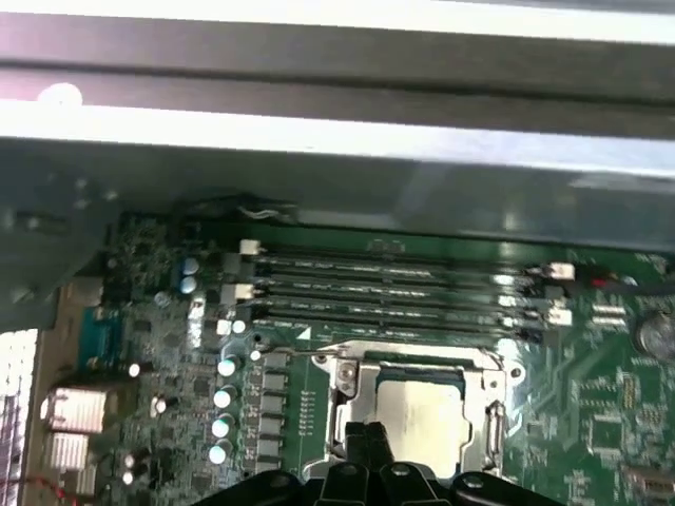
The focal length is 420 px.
### I want to know how far point [469, 349] is from the camera. [m] Just the number.
0.200

### What's the z-distance of point [609, 415] from the camera? [m] Just the number.
0.198

### Camera-to-point [7, 361] range? [m] Just the number.
0.158

### Tell me the distance between the camera and point [656, 381]. [m] Just the number.
0.198

### How far into the scene is point [575, 451], counting from the camera? [m] Just the number.
0.197

### For this image, determine the depth of point [179, 477]. [m] Just the number.
0.202

